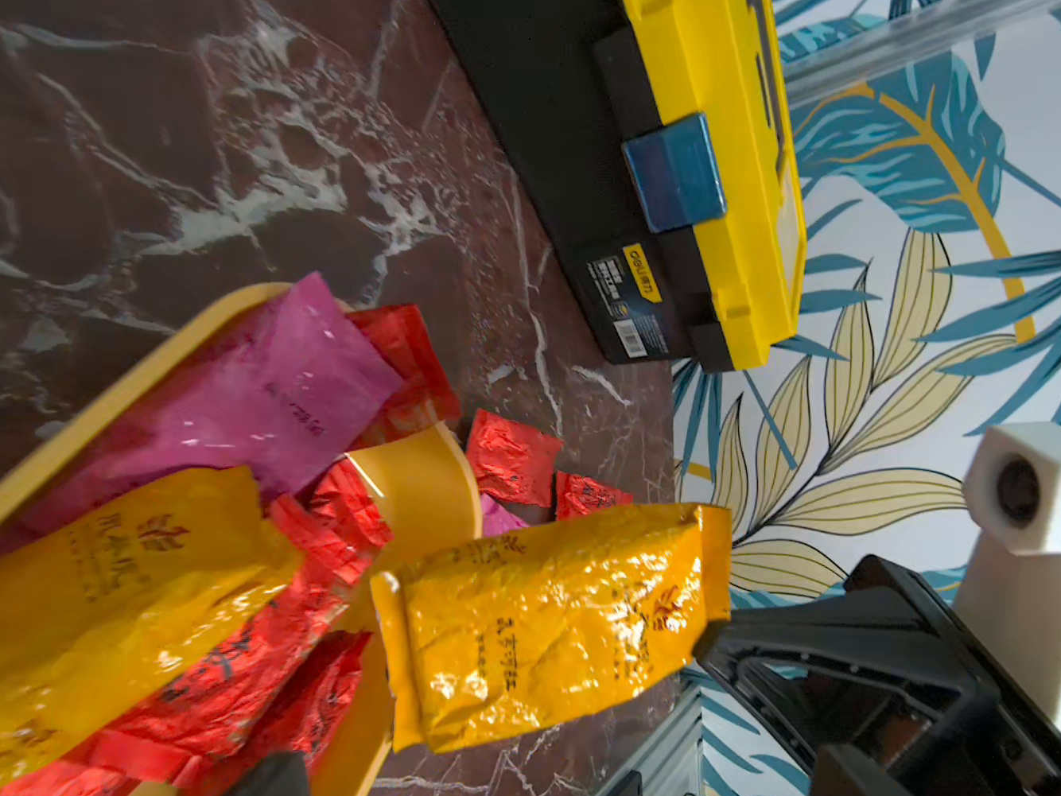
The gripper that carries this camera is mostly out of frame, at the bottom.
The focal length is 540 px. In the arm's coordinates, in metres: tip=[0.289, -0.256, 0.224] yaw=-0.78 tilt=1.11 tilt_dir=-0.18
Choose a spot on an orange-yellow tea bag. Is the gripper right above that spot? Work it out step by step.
Orange-yellow tea bag: pixel (536, 623)
Spot straight below the gripper: (193, 662)
Error right in the image ≈ 0.045 m
Error up in the image ≈ 0.012 m
Image right, in the arm's axes = (cos(yaw), sin(yaw)) = (cos(-0.78), sin(-0.78)) = (0.711, -0.703)
Image up, in the arm's axes = (-sin(yaw), cos(yaw)) = (0.703, 0.711)
Move = error right × image right + error up × image up = 0.045 × (0.711, -0.703) + 0.012 × (0.703, 0.711) = (0.040, -0.023) m
New position = tip + move = (0.289, -0.256) + (0.040, -0.023) = (0.329, -0.279) m
Length of the move = √(0.040² + (-0.023)²) = 0.046 m
Lined up (within 0.02 m)? 0.046 ≥ 0.02, so no
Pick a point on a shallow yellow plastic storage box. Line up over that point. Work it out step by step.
Shallow yellow plastic storage box: pixel (419, 475)
Spot straight below the gripper: (193, 662)
Error right in the image ≈ 0.124 m
Error up in the image ≈ 0.059 m
Image right, in the arm's axes = (cos(yaw), sin(yaw)) = (cos(-0.78), sin(-0.78)) = (0.711, -0.703)
Image up, in the arm's axes = (-sin(yaw), cos(yaw)) = (0.703, 0.711)
Move = error right × image right + error up × image up = 0.124 × (0.711, -0.703) + 0.059 × (0.703, 0.711) = (0.130, -0.045) m
New position = tip + move = (0.289, -0.256) + (0.130, -0.045) = (0.419, -0.301) m
Length of the move = √(0.130² + (-0.045)²) = 0.138 m
Lined up already (within 0.02 m)? 0.138 ≥ 0.02, so no
